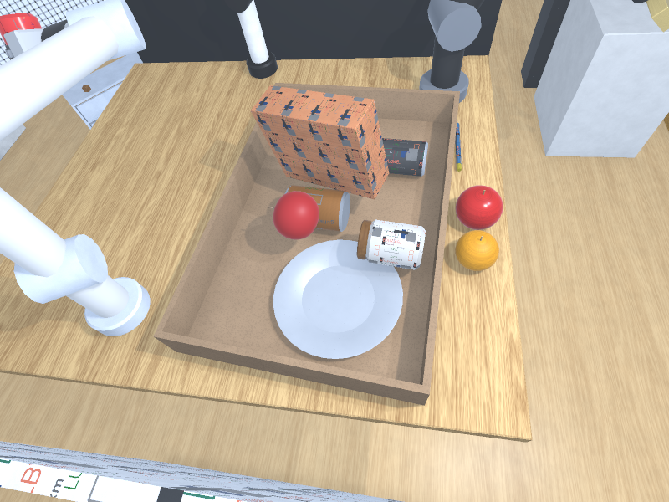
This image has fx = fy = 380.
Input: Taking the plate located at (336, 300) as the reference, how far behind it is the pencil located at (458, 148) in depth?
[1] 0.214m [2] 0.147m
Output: [2] 0.147m
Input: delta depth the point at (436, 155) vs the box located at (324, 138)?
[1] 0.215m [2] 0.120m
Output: [1] 0.215m
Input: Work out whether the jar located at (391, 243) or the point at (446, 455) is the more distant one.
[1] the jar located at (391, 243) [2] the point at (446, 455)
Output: [2] the point at (446, 455)
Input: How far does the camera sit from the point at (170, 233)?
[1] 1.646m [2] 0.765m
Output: [2] 0.765m
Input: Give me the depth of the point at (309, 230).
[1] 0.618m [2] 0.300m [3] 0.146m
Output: [1] 0.618m
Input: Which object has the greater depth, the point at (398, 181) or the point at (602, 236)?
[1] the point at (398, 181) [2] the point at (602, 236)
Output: [2] the point at (602, 236)
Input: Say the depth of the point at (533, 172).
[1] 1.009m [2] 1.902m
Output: [2] 1.902m
